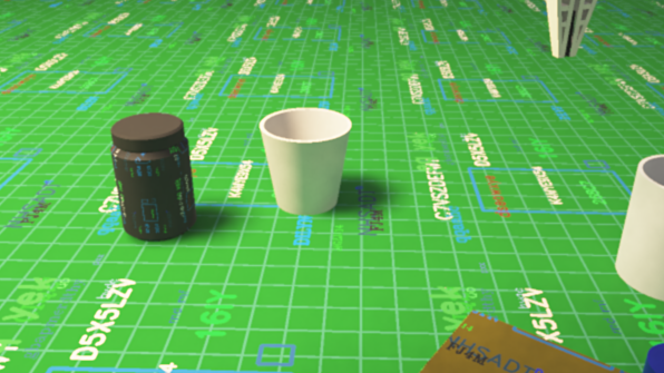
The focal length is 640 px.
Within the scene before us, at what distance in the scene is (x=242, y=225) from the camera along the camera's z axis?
0.624 meters

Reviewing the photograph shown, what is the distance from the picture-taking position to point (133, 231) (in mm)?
591

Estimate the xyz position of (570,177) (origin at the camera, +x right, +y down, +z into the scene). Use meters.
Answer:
(0.270, -0.010, 0.718)

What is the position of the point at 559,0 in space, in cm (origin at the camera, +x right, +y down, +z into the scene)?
(15.7, -12.8, 43.6)

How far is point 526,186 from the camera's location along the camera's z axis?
2.291 feet

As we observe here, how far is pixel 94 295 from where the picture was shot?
0.526 m

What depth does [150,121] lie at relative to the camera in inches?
22.84

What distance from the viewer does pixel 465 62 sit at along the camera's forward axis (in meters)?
1.124

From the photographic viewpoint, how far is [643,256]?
51.6 centimetres

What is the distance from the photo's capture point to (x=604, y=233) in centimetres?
61.1

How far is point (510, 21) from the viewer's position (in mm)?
1417

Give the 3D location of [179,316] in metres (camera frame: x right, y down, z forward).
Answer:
(-0.117, 0.100, 0.502)
